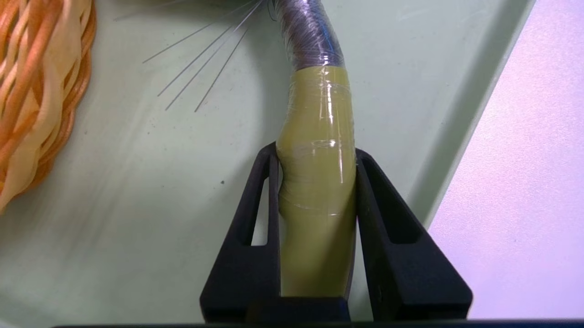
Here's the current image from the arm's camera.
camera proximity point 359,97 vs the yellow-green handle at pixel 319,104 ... the yellow-green handle at pixel 319,104
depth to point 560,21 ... 0.13 m
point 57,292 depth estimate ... 0.13 m
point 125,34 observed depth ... 0.13 m
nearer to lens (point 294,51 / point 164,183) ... point 294,51
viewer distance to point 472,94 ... 0.13 m
